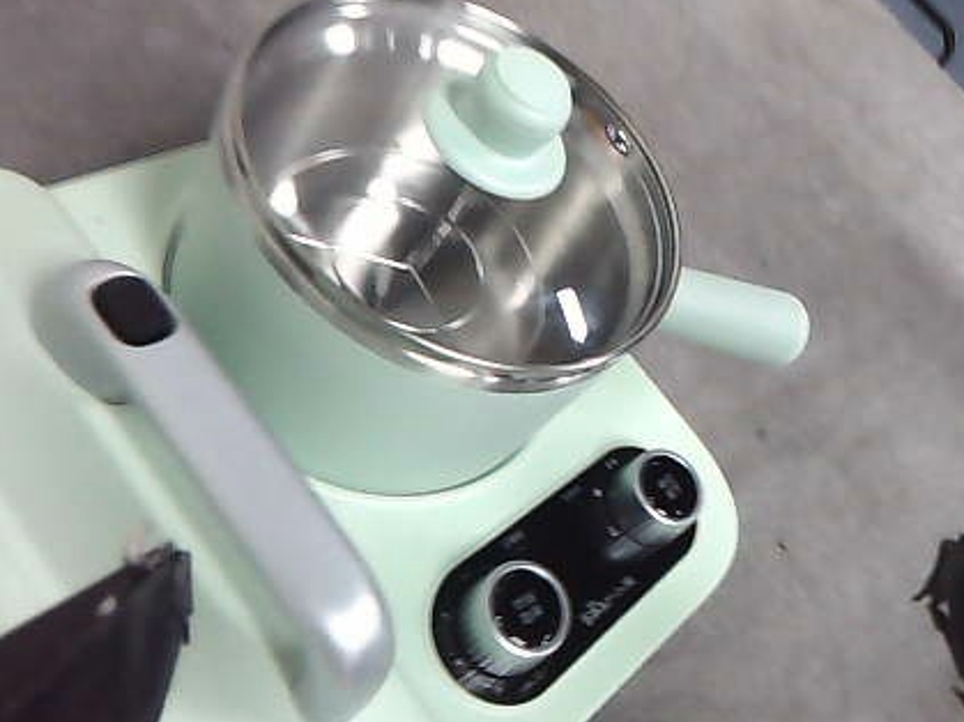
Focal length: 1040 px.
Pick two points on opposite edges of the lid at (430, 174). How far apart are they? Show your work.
True size ≈ 15.2 cm
Edge pixels: (260, 42), (639, 337)
Apparent size = √((639 - 260)² + (337 - 42)²) = 480 px
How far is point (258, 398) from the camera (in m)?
0.338
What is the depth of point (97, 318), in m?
0.274
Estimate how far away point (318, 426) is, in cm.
33.3
